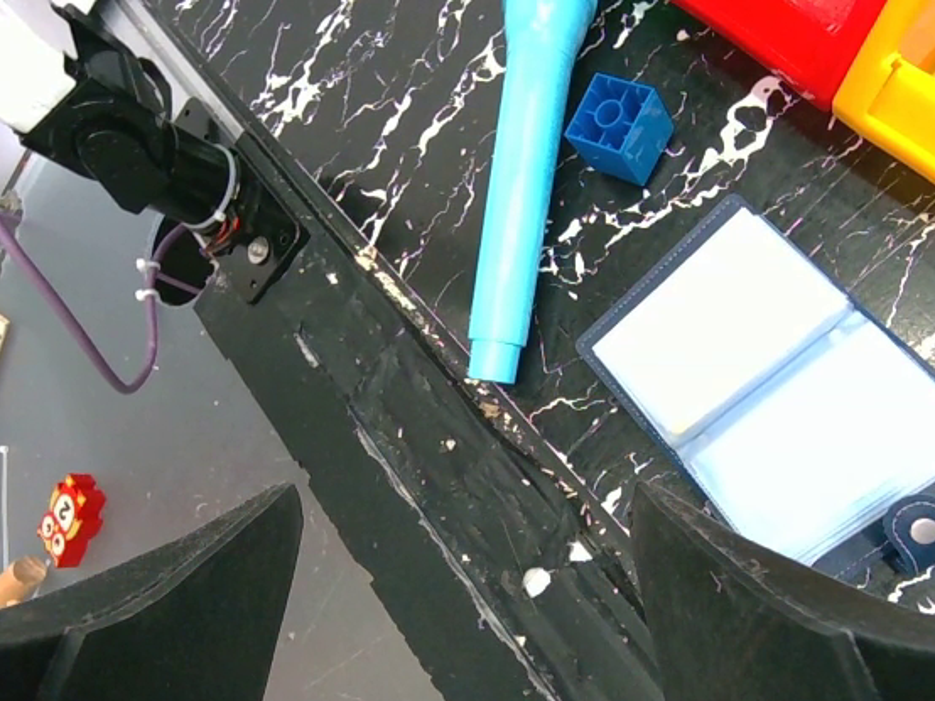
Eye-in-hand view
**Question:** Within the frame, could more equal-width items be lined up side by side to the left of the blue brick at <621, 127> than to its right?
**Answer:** yes

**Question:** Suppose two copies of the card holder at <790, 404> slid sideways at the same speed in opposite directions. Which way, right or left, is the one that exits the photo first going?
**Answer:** right

